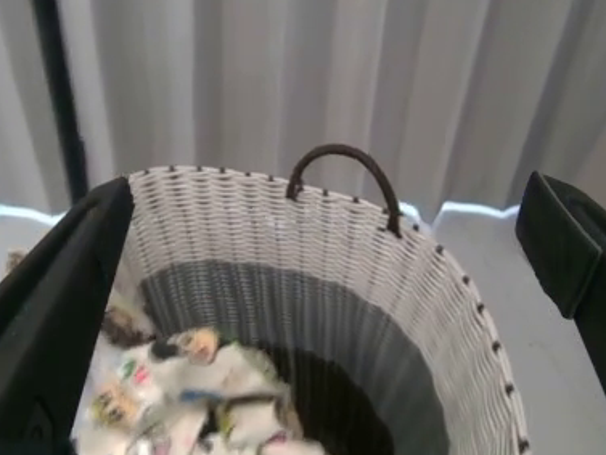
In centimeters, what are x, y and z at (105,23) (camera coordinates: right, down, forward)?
(-39.2, -40.3, 100.0)

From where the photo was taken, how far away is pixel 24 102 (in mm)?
1091

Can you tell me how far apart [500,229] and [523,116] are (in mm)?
296

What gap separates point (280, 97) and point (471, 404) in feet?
2.705

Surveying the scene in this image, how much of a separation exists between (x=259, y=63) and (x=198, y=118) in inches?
7.01

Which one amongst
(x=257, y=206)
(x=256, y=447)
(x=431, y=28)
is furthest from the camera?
(x=431, y=28)

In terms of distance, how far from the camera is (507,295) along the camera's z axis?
47.49 inches

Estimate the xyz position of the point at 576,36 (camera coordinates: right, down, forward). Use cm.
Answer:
(59.6, -41.9, 114.2)

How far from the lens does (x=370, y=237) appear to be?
0.622 meters

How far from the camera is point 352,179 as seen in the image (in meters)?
1.306

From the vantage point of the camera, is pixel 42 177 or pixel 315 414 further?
pixel 42 177

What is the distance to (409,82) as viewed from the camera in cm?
116.6

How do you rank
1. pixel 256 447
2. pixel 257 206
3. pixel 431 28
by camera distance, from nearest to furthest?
pixel 256 447
pixel 257 206
pixel 431 28

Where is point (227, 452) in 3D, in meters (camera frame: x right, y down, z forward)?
(-0.053, 0.155, 0.367)

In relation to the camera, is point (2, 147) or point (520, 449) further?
point (2, 147)

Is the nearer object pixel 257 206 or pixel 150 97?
pixel 257 206

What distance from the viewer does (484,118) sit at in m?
1.247

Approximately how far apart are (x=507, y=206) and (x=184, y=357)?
1.253 meters

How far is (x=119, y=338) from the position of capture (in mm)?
425

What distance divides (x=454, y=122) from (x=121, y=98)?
755mm

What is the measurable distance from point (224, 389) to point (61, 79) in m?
0.388

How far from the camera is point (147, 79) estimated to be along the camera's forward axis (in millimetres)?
1090

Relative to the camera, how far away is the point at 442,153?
128.2 cm
